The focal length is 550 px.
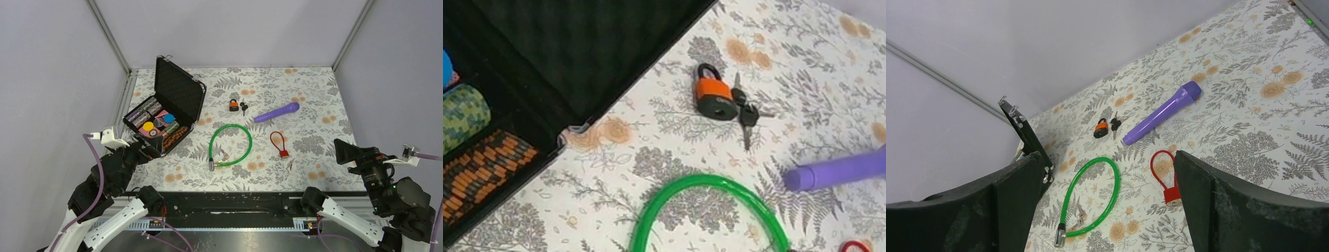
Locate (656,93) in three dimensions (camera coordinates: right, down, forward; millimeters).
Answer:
(-10, -34, 607)

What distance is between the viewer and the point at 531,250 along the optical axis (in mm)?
433

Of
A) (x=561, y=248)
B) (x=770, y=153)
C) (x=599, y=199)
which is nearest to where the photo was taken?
(x=561, y=248)

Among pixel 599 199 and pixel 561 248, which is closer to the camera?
pixel 561 248

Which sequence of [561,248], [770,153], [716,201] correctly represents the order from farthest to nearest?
[770,153]
[716,201]
[561,248]

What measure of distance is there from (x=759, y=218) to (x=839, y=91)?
303 millimetres

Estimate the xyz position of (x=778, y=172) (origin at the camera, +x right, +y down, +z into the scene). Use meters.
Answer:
(0.133, 0.056, 0.654)

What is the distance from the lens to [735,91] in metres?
0.678

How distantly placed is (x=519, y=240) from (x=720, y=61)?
367mm

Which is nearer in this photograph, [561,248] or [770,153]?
[561,248]

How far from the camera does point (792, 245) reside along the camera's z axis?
0.604 m

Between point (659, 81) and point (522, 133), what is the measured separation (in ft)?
0.678

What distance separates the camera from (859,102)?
83.4 cm

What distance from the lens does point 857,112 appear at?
0.818 metres

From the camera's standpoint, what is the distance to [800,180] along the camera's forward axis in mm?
633

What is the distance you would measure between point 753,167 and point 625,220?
0.197 m

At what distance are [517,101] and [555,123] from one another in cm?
3.6

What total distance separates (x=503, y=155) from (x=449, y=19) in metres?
0.132

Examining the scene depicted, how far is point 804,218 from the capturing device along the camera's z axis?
63.9cm

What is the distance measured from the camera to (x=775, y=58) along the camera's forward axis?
2.523 ft

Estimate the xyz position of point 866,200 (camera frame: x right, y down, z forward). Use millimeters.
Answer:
(260, 98, 723)

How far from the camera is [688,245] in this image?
1.722ft
